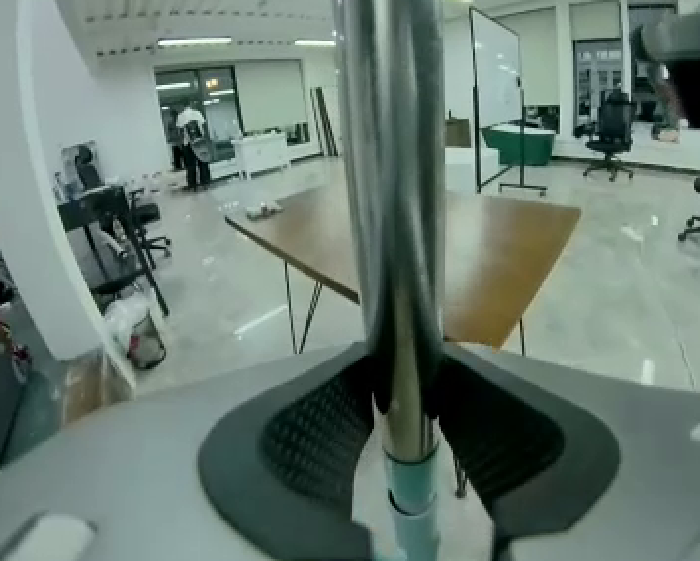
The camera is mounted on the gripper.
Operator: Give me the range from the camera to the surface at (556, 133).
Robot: 11.9 ft
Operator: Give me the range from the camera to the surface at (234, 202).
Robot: 13.9 ft
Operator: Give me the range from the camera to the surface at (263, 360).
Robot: 5.0 ft
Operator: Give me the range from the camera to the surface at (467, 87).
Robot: 13.5 ft
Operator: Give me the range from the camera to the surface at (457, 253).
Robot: 1.9 ft
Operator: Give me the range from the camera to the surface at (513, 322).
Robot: 1.3 ft
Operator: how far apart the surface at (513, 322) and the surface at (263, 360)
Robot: 4.4 ft
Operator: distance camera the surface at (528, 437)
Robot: 0.2 ft
